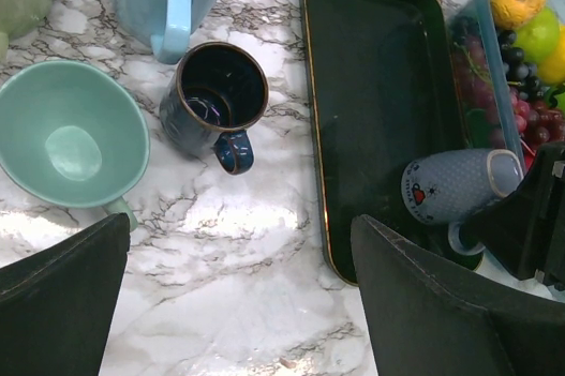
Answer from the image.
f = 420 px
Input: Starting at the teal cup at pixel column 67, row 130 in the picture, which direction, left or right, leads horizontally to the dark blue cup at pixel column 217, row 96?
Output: right
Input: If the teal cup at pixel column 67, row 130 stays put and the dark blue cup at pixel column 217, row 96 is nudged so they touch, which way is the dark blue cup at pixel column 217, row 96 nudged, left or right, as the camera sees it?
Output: left
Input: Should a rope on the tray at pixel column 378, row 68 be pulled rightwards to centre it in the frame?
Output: no
